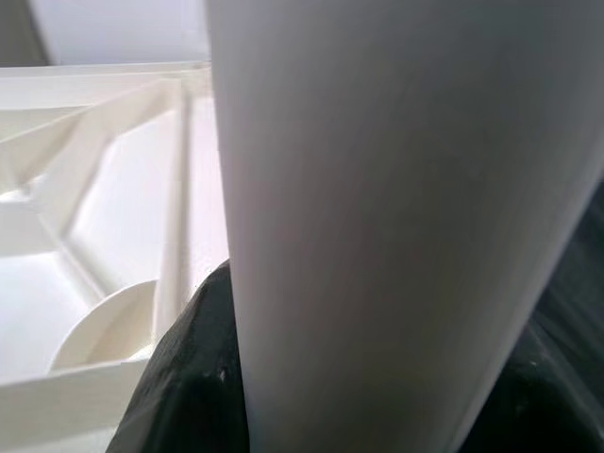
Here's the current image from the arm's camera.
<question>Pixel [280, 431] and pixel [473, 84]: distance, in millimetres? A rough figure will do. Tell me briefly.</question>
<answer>Straight-line distance, pixel [280, 431] to pixel [473, 84]: 58mm.</answer>
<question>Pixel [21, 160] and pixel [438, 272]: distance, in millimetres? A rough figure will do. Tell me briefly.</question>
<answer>Straight-line distance, pixel [21, 160] to pixel [438, 272]: 355mm.</answer>
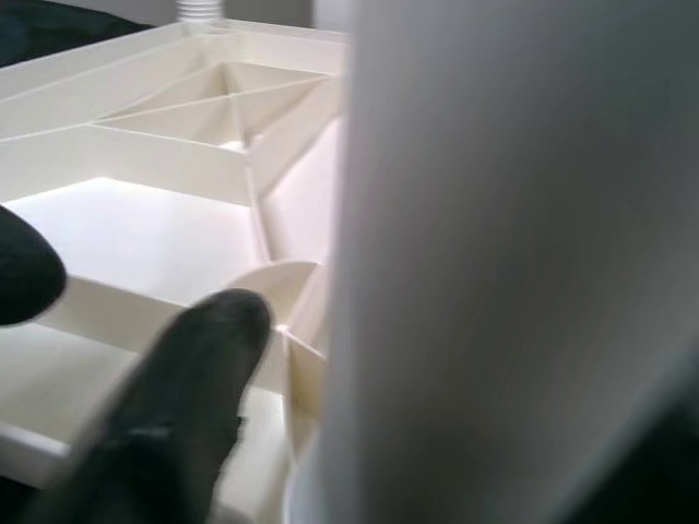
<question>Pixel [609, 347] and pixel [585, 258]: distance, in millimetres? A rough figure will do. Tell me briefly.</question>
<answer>Straight-line distance, pixel [609, 347] to pixel [585, 258]: 15mm.</answer>
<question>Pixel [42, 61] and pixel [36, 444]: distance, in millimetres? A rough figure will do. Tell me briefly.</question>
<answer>Straight-line distance, pixel [42, 61] to pixel [36, 444]: 316mm.</answer>
